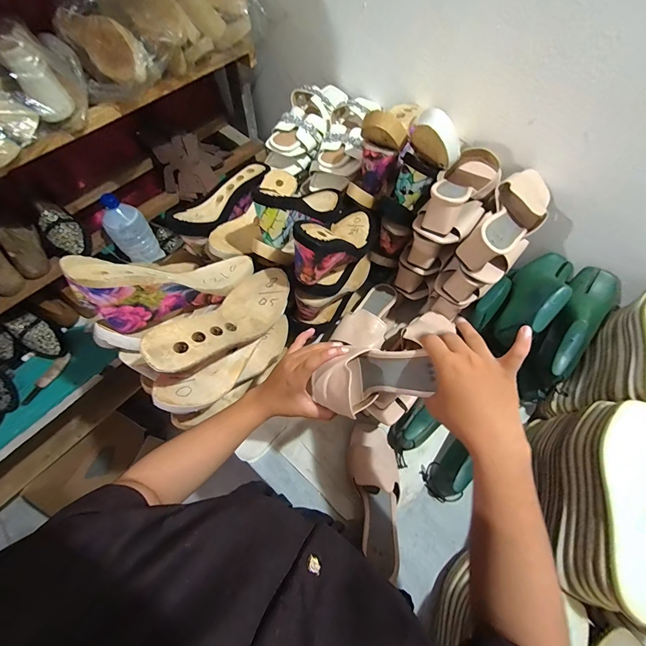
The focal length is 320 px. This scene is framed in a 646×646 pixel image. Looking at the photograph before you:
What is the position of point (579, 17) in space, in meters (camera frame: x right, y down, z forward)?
(0.339, -0.404, 0.421)

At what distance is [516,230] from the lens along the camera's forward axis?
0.50m

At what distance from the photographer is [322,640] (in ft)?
0.70

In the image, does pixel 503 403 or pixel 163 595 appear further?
pixel 503 403

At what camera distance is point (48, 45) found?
569mm

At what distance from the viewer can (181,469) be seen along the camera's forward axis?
39.5 cm

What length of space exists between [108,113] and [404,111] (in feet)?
1.85

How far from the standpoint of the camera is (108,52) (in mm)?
556

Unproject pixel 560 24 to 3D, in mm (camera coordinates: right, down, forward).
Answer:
(327, -410, 438)

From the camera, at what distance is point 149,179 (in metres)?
0.94

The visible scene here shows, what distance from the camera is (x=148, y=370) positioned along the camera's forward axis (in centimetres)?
45.4

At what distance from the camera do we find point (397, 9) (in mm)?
564

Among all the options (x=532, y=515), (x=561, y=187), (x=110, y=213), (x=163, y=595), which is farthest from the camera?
(x=110, y=213)

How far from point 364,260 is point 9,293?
0.76 metres

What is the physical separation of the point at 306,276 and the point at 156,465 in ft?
1.01

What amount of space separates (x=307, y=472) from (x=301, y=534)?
0.29 metres

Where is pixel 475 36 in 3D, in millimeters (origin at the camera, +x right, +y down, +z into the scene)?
(250, -470, 522)

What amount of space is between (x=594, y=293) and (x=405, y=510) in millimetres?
522

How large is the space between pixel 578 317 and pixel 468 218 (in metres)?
0.24

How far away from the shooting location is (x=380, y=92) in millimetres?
667

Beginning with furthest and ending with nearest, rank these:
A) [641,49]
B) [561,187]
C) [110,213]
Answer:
[110,213] → [561,187] → [641,49]

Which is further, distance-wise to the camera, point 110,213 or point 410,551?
point 110,213

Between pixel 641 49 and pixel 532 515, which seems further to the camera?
pixel 641 49
